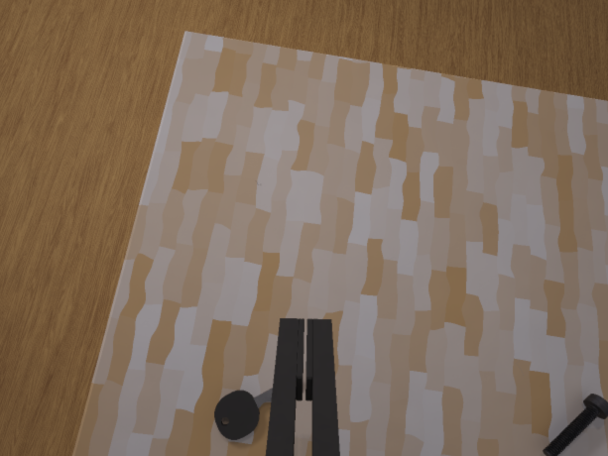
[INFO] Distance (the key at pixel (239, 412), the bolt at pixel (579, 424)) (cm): 18
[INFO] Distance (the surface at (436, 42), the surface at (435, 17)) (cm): 10
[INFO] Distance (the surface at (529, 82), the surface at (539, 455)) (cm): 129
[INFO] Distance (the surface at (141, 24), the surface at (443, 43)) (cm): 95
